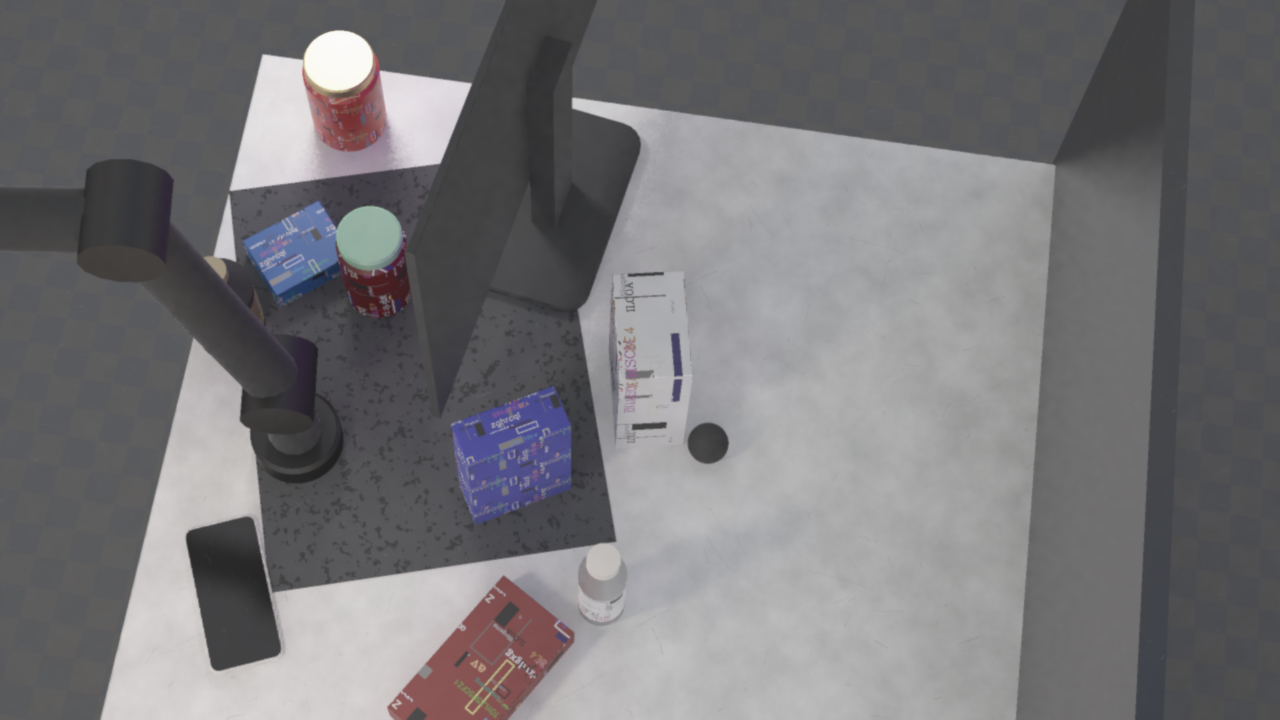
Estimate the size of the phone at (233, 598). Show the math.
Physical size ≈ 14.4 cm
Edge pixels: (217, 522), (248, 667)
Size in the image = √((248 − 217)² + (667 − 522)²) = 148 px
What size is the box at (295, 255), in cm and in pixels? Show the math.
Physical size ≈ 8.4 cm
Edge pixels: (260, 274), (336, 233)
Size in the image = √((336 − 260)² + (274 − 233)²) = 86 px
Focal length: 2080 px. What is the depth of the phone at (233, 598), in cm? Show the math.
Depth = focal length × physical size ÷ size in the image = 2080 × 14.4 ÷ 148 = 202.4 cm
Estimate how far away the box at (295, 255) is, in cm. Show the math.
Depth = focal length × physical size ÷ size in the image = 2080 × 8.4 ÷ 86 = 203.2 cm
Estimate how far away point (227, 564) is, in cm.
194.8
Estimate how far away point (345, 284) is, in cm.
201.7
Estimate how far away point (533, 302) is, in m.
2.062
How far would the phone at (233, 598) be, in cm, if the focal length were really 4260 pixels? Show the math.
Depth = focal length × physical size ÷ size in the image = 4260 × 14.4 ÷ 148 = 414.5 cm
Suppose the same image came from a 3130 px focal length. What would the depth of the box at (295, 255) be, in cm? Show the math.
Depth = focal length × physical size ÷ size in the image = 3130 × 8.4 ÷ 86 = 305.7 cm
